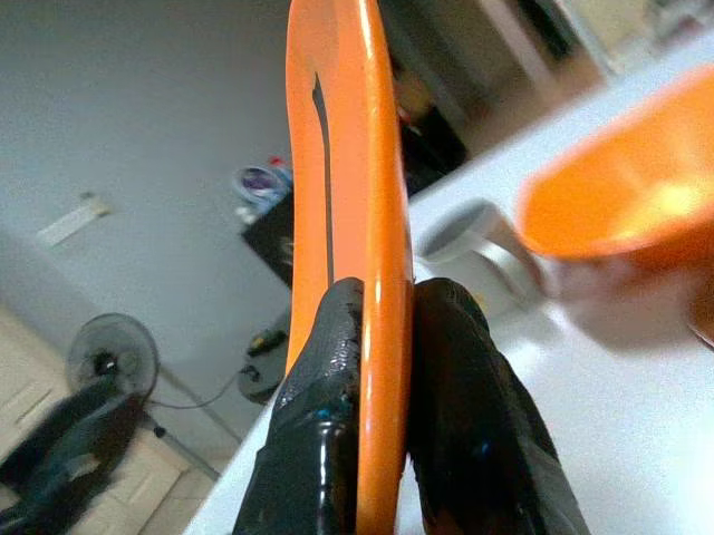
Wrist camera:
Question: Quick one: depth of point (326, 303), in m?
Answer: 0.079m

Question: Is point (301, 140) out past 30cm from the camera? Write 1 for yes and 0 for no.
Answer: 0

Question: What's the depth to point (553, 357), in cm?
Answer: 30.5cm

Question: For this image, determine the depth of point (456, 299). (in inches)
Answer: 3.0in

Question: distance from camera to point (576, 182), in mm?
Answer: 367mm

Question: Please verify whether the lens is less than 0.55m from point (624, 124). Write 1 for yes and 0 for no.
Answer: 1

